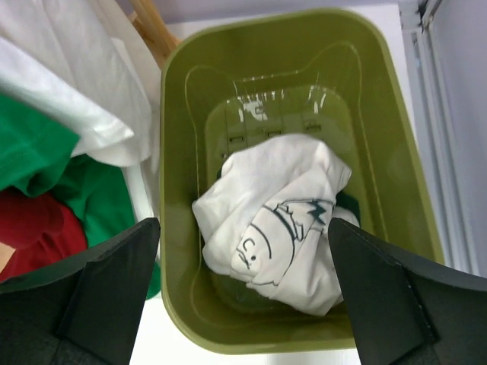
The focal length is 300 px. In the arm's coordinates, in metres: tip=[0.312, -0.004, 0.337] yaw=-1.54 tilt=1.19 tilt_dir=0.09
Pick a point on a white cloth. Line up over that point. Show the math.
White cloth: pixel (264, 216)
Where the gripper would land: (269, 256)
Offset right in the image ≈ -0.004 m
Offset up in the image ≈ 0.043 m
Image right, in the arm's axes = (cos(yaw), sin(yaw)) = (cos(-1.54), sin(-1.54)) = (0.031, -1.000)
Image up, in the arm's axes = (-sin(yaw), cos(yaw)) = (1.000, 0.031)
Move = offset right × image right + offset up × image up = -0.004 × (0.031, -1.000) + 0.043 × (1.000, 0.031) = (0.043, 0.005) m
New position = tip + move = (0.312, -0.004) + (0.043, 0.005) = (0.355, 0.001) m
Distance to move = √(0.043² + 0.005²) = 0.043 m
Lined up to begin with (within 0.02 m)? 0.043 ≥ 0.02, so no
